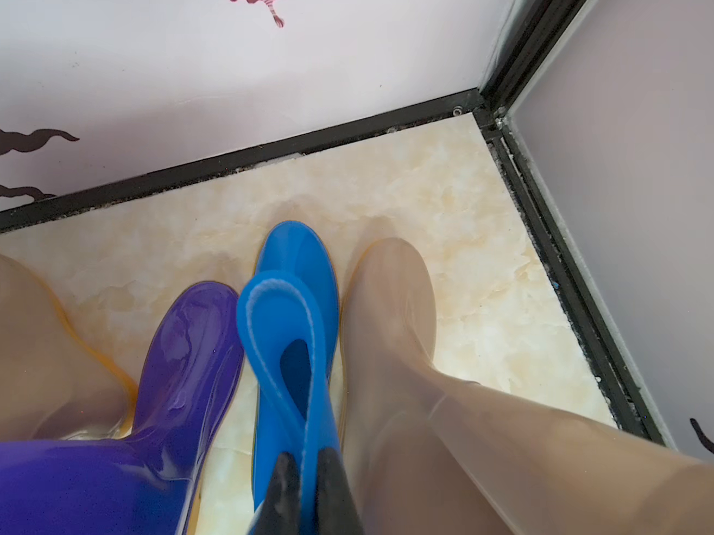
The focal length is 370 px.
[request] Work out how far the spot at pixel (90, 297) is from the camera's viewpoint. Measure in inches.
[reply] 13.4 in
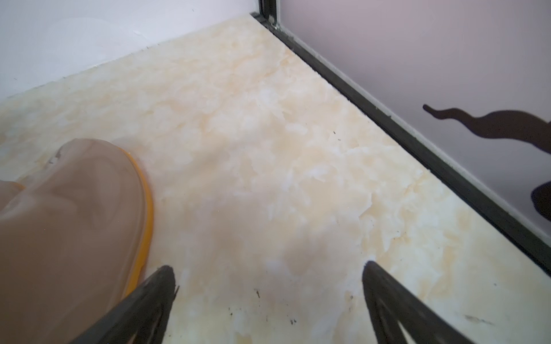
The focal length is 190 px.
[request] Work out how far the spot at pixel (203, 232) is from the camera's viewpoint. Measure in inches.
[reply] 6.9 in
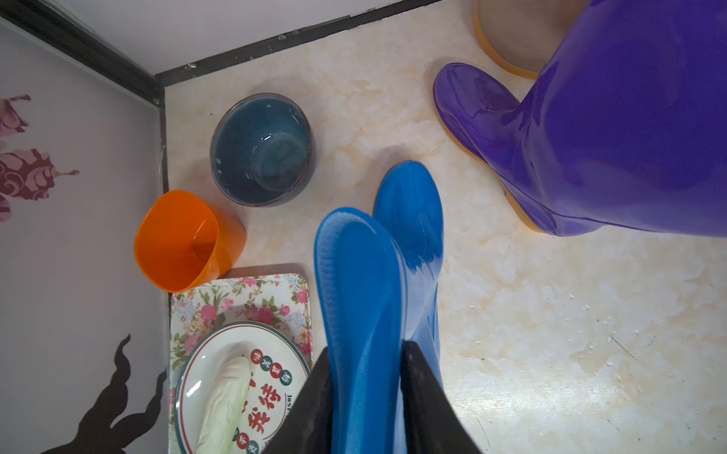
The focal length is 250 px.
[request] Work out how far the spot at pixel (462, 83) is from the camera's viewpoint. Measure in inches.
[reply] 12.4 in
